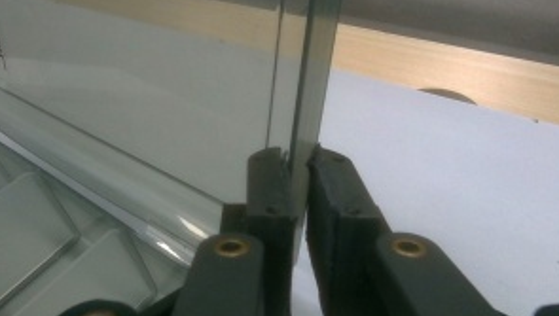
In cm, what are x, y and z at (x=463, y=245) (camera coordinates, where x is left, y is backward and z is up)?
(-7.2, -16.5, -3.4)

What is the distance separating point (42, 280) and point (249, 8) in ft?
0.453

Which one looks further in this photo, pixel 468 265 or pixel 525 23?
pixel 525 23

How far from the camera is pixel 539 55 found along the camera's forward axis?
1489 millimetres

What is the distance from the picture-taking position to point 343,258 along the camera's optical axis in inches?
2.79

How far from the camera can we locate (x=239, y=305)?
56mm

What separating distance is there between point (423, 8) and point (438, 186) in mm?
1835

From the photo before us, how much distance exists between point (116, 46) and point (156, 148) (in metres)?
0.031

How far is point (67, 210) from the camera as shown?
0.524 feet

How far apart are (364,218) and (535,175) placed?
0.511 feet

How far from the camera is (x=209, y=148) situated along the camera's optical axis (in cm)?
10.4

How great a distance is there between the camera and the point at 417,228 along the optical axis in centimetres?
17.2

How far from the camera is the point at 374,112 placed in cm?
22.8

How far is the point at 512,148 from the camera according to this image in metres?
0.201

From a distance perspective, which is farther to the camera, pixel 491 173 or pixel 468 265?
pixel 491 173

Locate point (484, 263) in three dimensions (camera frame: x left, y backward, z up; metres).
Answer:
(-0.076, -0.158, -0.040)

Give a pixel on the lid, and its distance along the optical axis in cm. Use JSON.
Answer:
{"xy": [141, 70], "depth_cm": 11.0}

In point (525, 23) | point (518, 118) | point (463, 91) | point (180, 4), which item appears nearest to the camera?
point (180, 4)
